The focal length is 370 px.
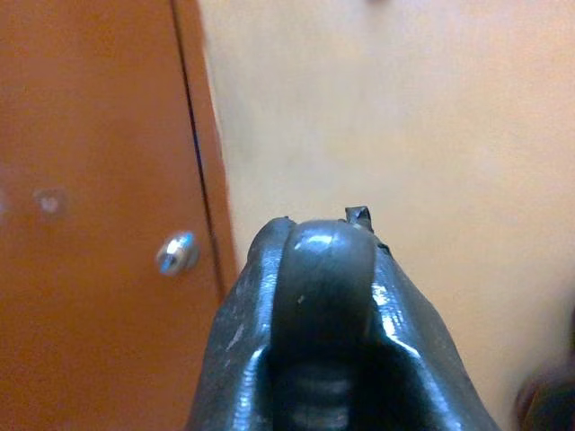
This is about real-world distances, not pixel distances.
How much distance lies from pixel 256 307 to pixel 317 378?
0.050 ft

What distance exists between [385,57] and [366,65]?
3.3 cm

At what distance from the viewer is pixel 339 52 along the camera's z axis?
57.4 centimetres

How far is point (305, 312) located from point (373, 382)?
1.7cm

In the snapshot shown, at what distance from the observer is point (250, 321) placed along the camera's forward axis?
0.198 ft

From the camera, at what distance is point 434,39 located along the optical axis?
0.57 meters

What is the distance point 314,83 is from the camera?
0.58 meters

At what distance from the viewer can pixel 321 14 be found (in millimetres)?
573

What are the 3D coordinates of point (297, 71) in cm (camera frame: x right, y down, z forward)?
(1.6, -22.4, 58.1)

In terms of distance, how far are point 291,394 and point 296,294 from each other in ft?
0.06

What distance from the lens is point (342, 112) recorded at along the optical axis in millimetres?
584

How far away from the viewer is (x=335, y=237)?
6.1 cm

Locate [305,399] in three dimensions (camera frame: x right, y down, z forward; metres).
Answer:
(0.003, 0.031, 0.059)

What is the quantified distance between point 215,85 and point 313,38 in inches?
6.87

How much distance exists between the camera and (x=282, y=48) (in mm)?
579

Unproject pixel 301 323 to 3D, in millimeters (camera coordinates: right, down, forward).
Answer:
(2, 18, 58)

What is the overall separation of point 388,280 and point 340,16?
60.2 cm

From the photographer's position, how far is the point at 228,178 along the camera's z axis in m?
0.60
